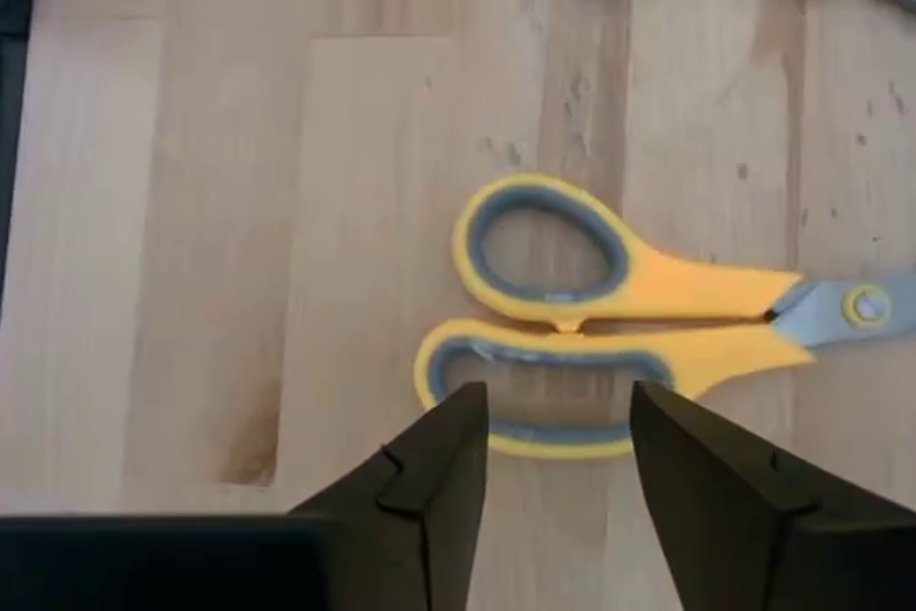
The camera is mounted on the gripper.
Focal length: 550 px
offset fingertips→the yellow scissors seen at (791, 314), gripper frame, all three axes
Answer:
The displacement from the fingertips to the yellow scissors seen at (791, 314) in the end-effector frame is 6.1 centimeters right, 0.7 centimeters up and 3.2 centimeters forward.
